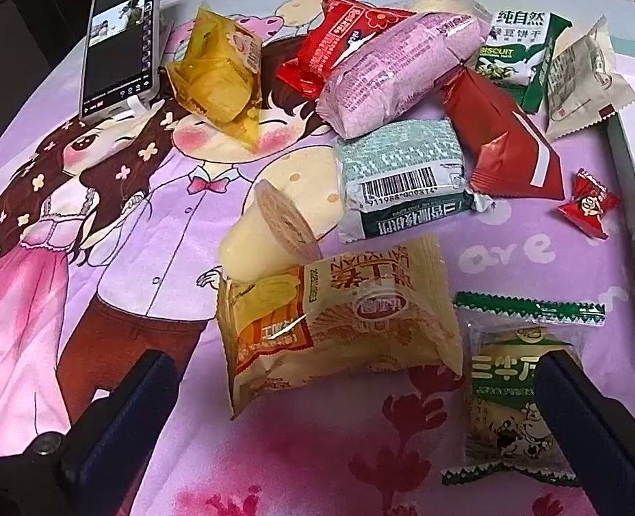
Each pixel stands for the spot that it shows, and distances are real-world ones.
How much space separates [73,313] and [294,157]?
0.522 ft

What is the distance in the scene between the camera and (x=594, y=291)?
6.48 inches

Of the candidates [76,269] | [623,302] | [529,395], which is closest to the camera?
[529,395]

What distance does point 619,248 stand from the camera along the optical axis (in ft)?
0.563

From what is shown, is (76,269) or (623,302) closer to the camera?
(623,302)

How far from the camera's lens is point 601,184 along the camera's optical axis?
0.183 m

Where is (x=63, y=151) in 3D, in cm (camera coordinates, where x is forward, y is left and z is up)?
(28.1, 20.2, 8.0)

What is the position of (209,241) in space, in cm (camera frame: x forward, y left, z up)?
(21.8, 5.7, 0.8)

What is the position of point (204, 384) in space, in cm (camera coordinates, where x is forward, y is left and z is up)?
(18.2, 5.2, -5.8)

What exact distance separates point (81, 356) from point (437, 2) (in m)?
0.307

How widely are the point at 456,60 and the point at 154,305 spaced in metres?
0.202

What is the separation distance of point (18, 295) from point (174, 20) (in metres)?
0.307

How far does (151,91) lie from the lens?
11.46 inches

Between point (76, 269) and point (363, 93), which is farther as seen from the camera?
point (76, 269)

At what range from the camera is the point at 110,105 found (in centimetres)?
29.1

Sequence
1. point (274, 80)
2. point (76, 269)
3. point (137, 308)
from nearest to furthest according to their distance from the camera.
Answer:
point (137, 308), point (76, 269), point (274, 80)

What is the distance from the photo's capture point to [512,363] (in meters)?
0.144

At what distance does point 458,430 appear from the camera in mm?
152

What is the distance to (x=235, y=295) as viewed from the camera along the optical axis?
16.8cm

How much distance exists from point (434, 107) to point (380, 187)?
8.8 centimetres

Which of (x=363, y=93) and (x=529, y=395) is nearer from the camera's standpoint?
(x=529, y=395)

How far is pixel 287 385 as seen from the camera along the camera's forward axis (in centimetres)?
16.6

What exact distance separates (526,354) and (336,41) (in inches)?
7.83
